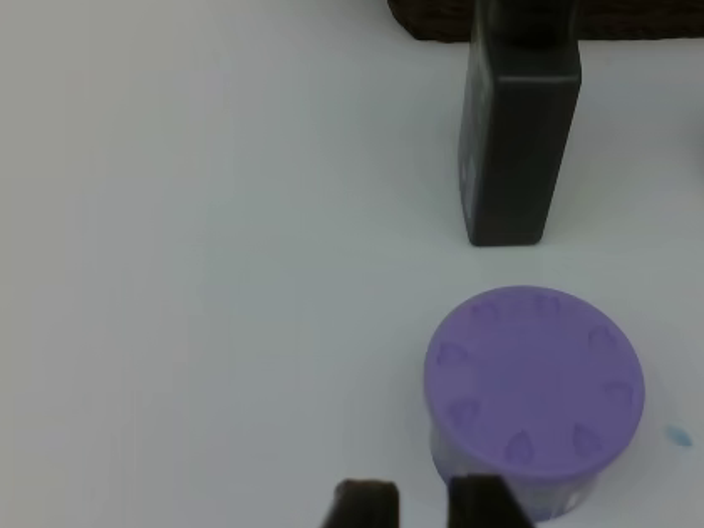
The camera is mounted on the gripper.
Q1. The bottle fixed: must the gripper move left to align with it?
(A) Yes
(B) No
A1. B

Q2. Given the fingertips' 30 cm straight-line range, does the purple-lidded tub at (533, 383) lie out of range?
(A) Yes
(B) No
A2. B

